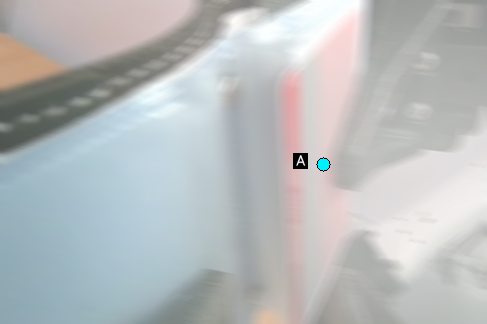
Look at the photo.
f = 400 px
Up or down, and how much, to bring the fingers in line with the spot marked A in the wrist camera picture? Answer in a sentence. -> I'd say 2.5 cm up.
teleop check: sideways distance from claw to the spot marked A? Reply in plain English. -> 1.1 cm right to line up with the spot marked A.
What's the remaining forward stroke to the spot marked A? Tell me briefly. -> Still 1.8 cm.
